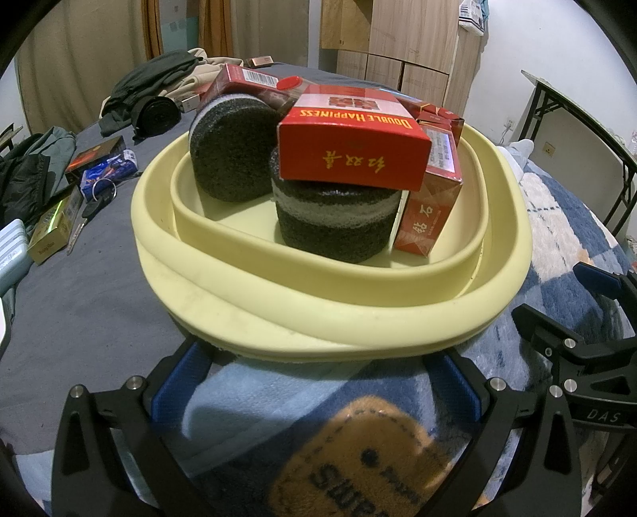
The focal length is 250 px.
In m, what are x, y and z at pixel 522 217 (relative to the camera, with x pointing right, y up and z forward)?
(0.116, 0.025, 0.098)

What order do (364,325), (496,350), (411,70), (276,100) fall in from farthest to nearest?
1. (411,70)
2. (276,100)
3. (496,350)
4. (364,325)

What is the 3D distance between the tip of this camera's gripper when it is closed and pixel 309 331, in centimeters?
6.7

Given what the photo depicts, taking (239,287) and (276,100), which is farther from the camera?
(276,100)

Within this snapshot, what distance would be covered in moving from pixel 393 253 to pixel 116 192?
0.777 feet

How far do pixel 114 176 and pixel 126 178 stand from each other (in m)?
0.01

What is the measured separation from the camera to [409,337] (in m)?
0.06

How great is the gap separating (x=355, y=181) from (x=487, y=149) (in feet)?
0.49

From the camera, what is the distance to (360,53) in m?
1.30

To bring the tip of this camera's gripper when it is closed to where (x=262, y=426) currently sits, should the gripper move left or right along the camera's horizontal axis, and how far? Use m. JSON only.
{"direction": "left", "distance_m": 0.019}

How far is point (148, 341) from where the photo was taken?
0.10 m

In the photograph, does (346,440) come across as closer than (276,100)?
Yes

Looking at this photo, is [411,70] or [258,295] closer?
[258,295]

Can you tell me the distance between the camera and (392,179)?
0.08 metres

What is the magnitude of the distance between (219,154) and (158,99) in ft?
0.79

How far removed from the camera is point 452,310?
6.5 cm

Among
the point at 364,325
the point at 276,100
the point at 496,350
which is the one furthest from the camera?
the point at 276,100

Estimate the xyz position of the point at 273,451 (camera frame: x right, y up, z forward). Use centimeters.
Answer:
(-1.5, -7.0, 7.0)

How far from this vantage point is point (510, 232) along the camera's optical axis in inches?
3.78

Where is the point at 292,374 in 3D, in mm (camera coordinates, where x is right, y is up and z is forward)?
(-9, -44, 87)

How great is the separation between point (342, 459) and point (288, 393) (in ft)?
0.11

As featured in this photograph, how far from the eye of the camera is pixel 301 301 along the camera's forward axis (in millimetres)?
67

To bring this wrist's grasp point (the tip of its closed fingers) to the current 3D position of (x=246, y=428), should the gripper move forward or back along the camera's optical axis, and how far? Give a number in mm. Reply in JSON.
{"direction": "back", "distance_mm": 57}

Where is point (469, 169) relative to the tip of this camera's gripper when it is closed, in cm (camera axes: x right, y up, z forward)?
(11.3, 10.1, 1.2)

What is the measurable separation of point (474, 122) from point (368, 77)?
855 mm

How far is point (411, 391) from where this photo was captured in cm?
8.5

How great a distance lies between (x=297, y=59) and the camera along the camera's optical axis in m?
1.41
